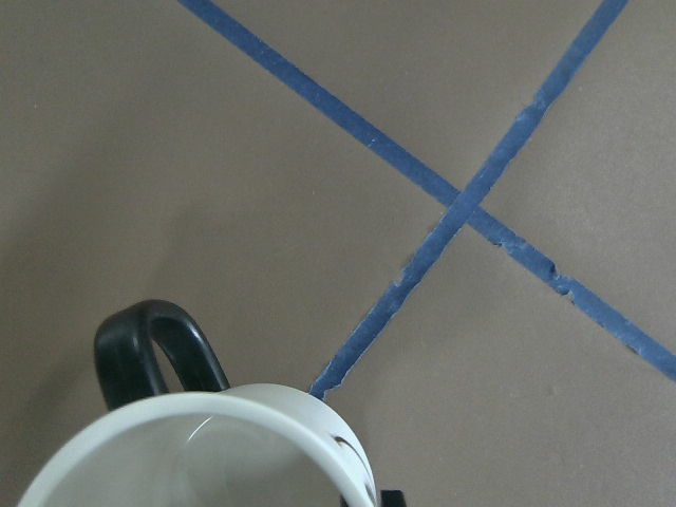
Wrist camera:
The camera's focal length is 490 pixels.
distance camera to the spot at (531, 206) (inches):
8.8
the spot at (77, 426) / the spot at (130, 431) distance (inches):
4.1
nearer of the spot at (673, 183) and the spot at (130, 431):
spot at (130, 431)
